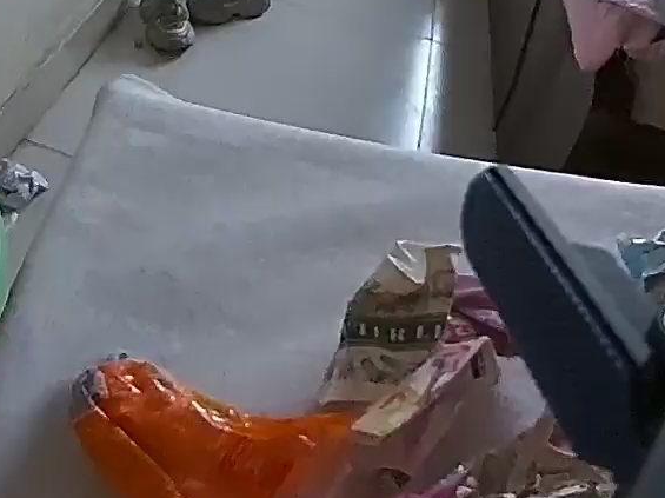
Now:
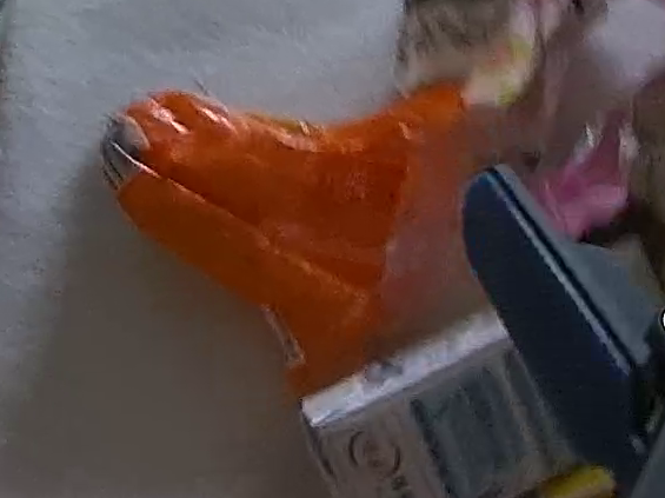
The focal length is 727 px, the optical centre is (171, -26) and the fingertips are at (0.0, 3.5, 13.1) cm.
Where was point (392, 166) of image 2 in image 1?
[284, 459]
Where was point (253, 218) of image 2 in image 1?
[168, 468]
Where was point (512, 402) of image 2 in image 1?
out of view
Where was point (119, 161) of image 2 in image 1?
[82, 400]
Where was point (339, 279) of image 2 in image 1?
out of view
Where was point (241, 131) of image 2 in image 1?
[179, 404]
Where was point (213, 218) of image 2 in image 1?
[139, 460]
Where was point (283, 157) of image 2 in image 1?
[202, 431]
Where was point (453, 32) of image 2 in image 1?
[372, 369]
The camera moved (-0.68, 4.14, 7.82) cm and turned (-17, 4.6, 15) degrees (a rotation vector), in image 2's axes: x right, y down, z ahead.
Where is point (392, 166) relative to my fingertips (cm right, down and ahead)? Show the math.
Match in image 1: (284, 459)
Lens distortion: too large to triangulate
Depth by eye ≈ 22.0 cm
Right of the camera ≈ 7.1 cm
Down from the camera ≈ 6.2 cm
Offset = (right, down, depth) − fingertips = (7.1, 6.2, 22.0) − (0.0, 3.5, 13.1) = (7.1, 2.7, 8.9) cm
If I closed now, would that point be between the fingertips? no
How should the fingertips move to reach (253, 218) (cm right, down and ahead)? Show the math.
Match in image 1: (168, 468)
Lens distortion: too large to triangulate
Depth by eye ≈ 21.0 cm
Right of the camera ≈ 2.5 cm
Down from the camera ≈ 7.4 cm
Offset = (right, down, depth) − fingertips = (2.5, 7.4, 21.0) − (0.0, 3.5, 13.1) = (2.5, 3.9, 7.9) cm
If I closed now, would that point be between the fingertips? no
